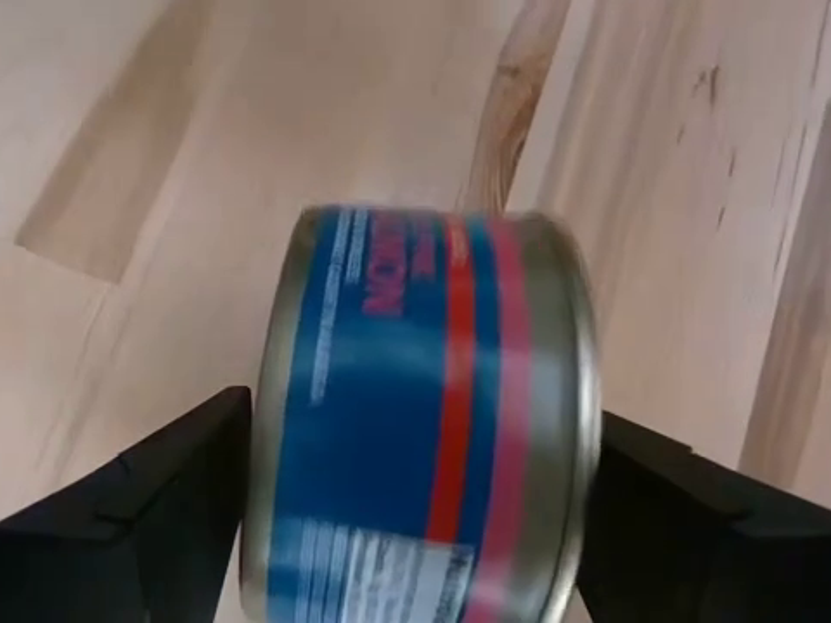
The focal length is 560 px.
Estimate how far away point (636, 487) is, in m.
0.07
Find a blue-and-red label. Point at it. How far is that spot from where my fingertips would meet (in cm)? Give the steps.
Where the fingertips would meet: at (397, 408), depth ≈ 10.9 cm
Blue-and-red label: at (426, 414), depth ≈ 7.3 cm
Ahead = object depth − fingertip depth = 7.3 − 10.9 = -3.6 cm
Right of the fingertips ≈ 0.0 cm
Down from the fingertips ≈ -0.5 cm
Distance = √(ahead² + right² + down²) = √((-3.6)² + 0.0² + (-0.5)²) = 3.6 cm
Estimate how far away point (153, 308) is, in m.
0.15
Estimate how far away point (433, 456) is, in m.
0.07
